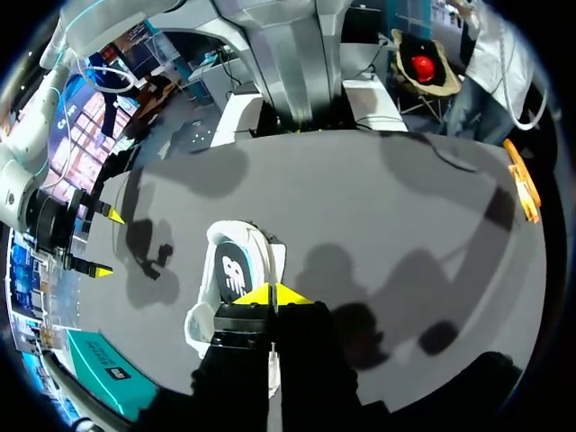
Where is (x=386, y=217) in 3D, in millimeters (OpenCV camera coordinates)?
(169, 3, 273)

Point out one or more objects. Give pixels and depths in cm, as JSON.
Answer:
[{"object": "shoe", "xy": [230, 283], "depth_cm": 22.9}]

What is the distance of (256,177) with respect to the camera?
363 mm

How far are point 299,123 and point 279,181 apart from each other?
1.512 ft

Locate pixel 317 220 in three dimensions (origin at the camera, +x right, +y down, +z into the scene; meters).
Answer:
(0.058, 0.008, 0.302)

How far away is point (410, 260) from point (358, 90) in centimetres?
81.4

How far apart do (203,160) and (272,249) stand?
0.296 meters

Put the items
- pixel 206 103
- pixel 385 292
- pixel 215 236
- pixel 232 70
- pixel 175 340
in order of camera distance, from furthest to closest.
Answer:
pixel 206 103 → pixel 232 70 → pixel 175 340 → pixel 385 292 → pixel 215 236

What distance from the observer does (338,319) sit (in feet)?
0.777

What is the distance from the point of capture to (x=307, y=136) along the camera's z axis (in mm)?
372

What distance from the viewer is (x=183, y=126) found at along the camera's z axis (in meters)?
1.903

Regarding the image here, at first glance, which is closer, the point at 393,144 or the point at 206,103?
the point at 393,144

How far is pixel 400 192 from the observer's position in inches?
11.06

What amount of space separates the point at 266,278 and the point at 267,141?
11.54 inches

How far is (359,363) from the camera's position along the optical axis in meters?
0.200

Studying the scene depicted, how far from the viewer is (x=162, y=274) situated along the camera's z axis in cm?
33.7

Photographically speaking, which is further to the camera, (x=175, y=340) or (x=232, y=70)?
(x=232, y=70)

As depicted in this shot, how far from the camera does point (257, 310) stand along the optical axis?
84 millimetres
